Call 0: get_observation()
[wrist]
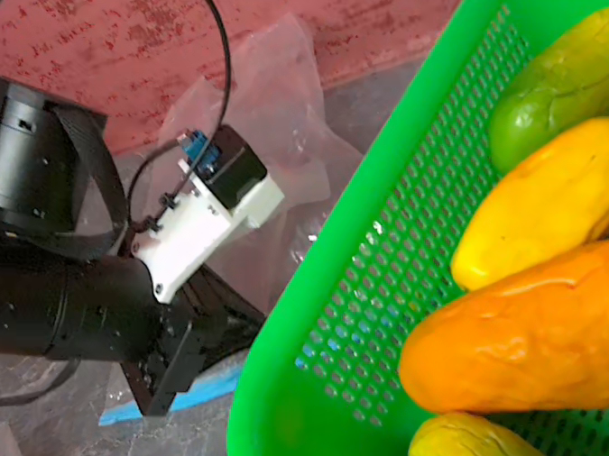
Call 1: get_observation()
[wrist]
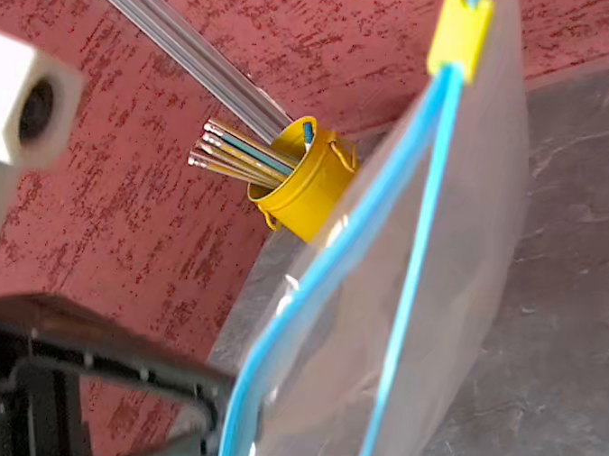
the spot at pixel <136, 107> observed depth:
76.1cm
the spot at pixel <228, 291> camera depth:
82.1cm
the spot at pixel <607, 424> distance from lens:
34.2cm
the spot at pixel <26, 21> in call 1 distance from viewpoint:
68.9cm
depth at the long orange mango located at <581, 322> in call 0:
25.2cm
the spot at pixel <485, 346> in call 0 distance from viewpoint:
26.8cm
